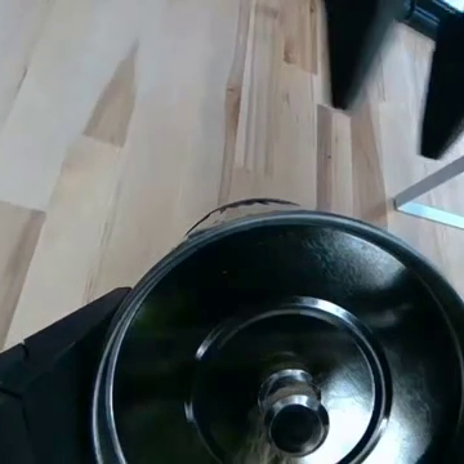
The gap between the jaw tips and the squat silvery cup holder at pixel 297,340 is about 3cm.
